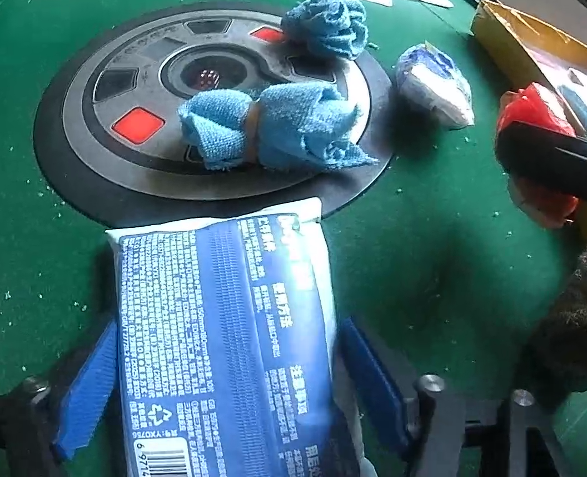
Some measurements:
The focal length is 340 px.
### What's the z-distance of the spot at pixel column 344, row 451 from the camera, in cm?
I'd estimate 9.1 cm.

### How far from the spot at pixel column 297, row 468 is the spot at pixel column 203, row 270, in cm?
Best guess: 7.0 cm.

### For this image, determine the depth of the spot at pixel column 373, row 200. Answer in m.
0.155 m or so.

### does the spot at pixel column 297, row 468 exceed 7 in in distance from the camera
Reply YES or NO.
NO

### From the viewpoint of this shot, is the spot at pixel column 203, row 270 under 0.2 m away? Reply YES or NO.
YES

